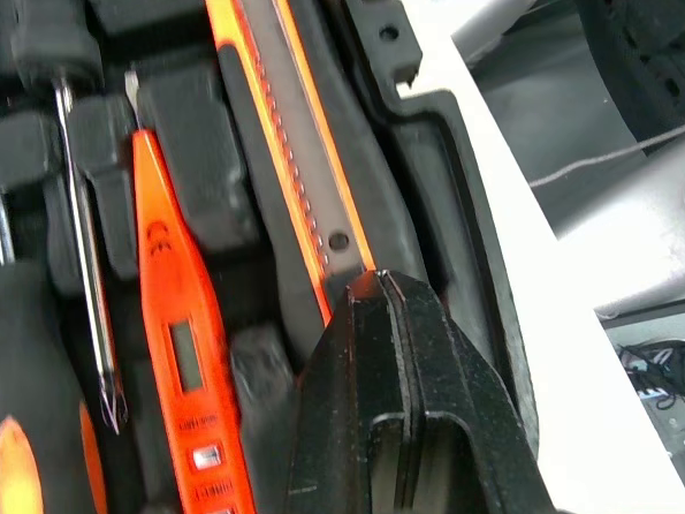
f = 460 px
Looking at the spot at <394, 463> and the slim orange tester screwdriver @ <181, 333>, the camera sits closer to the spot at <394, 463>.
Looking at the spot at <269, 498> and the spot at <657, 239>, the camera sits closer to the spot at <269, 498>.
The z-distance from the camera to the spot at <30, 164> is 110 millimetres.
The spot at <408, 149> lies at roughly 108 millimetres from the camera.
